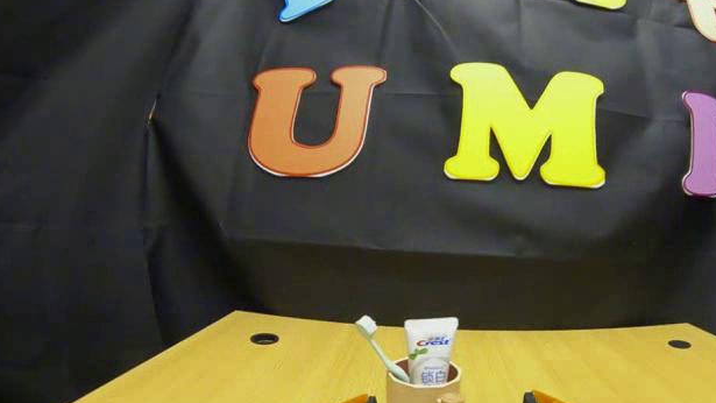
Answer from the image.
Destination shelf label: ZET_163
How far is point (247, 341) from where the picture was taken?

Point (247, 341) lies at roughly 577 millimeters from the camera.

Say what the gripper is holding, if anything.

Nothing that can be seen.

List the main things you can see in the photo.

A wooden table, a cup holding a toothbrush and a toothpaste tube, a black cloth backdrop, and colourful letters are in view.

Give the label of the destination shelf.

ZET_163

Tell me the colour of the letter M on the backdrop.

The letter M is yellow.

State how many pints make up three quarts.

Three quarts make up six pints.

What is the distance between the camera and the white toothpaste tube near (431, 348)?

By my estimate, the white toothpaste tube near (431, 348) is 287 millimeters from the camera.

